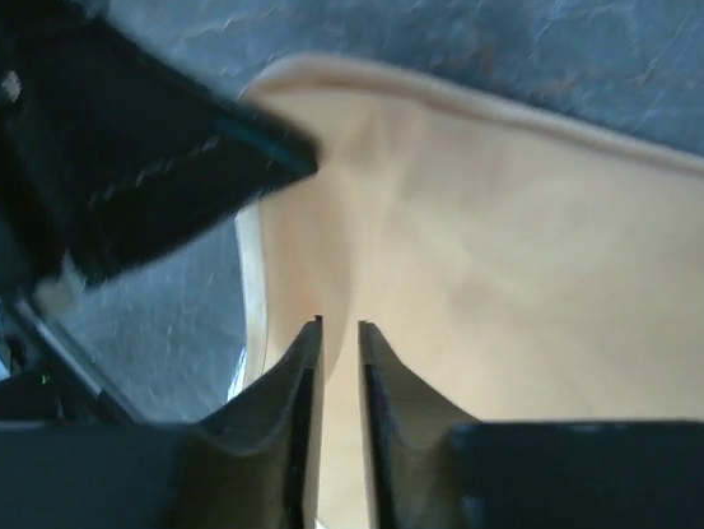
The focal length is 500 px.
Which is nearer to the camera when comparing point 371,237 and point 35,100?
point 35,100

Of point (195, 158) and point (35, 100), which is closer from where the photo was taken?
point (35, 100)

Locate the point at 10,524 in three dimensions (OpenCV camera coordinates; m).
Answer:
(-0.021, 0.016, 0.030)

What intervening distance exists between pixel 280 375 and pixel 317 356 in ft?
0.061

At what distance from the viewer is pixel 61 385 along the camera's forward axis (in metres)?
0.408

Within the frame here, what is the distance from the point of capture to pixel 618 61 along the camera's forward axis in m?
0.155

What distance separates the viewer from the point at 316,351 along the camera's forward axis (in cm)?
12.0

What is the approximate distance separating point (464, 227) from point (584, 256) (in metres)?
0.045

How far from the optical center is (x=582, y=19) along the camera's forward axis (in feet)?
0.517

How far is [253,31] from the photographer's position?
0.757ft

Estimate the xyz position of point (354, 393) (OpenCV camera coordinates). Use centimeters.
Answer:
(0.1, 6.3, 24.5)

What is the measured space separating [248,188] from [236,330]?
0.142m

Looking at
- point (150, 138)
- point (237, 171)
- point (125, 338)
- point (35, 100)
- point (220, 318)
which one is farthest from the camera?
point (125, 338)

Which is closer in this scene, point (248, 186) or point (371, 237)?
point (248, 186)

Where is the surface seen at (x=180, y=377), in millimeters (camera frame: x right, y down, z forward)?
(-114, 75, 328)

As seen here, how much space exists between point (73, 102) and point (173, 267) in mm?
197

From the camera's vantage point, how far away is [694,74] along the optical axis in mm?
145

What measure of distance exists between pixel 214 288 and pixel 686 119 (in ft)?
0.771

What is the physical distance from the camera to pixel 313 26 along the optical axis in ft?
0.698

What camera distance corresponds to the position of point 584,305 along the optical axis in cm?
17.6

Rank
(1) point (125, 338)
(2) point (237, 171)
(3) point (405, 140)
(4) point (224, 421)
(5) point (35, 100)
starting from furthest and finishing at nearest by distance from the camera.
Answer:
(1) point (125, 338) → (3) point (405, 140) → (2) point (237, 171) → (5) point (35, 100) → (4) point (224, 421)

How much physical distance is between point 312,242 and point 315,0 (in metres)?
0.103

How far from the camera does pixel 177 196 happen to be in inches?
5.71
